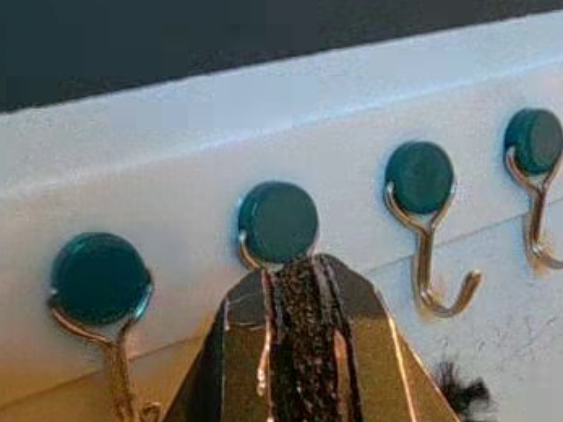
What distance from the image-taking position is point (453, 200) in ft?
0.57

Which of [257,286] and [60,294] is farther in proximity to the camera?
[60,294]

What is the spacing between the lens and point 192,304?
5.43 inches

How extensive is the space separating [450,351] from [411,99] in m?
0.07

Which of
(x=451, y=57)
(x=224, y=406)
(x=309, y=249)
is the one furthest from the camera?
(x=451, y=57)

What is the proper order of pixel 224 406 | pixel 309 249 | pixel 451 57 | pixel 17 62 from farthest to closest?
pixel 451 57
pixel 309 249
pixel 17 62
pixel 224 406

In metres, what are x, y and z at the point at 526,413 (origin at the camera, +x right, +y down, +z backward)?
(0.072, 0.060, -0.201)

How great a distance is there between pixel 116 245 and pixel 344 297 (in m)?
0.06

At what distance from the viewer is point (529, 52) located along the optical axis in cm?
19.1

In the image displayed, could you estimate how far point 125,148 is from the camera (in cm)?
13.0

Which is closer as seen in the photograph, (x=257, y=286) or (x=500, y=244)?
(x=257, y=286)

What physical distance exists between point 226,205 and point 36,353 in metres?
0.05

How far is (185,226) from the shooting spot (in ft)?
0.45

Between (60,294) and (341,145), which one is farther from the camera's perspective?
(341,145)

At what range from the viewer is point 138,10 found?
0.13m

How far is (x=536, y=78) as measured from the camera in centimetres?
19.1

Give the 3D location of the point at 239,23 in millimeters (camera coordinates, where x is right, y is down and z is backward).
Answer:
(-9, -41, -143)

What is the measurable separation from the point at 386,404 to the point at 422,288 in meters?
0.10

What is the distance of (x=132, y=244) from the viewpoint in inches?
5.15

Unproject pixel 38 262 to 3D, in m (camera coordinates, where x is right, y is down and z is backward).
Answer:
(-0.046, 0.010, -0.121)

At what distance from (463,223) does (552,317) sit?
0.05 m

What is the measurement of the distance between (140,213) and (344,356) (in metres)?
0.07

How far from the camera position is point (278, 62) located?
0.15 m
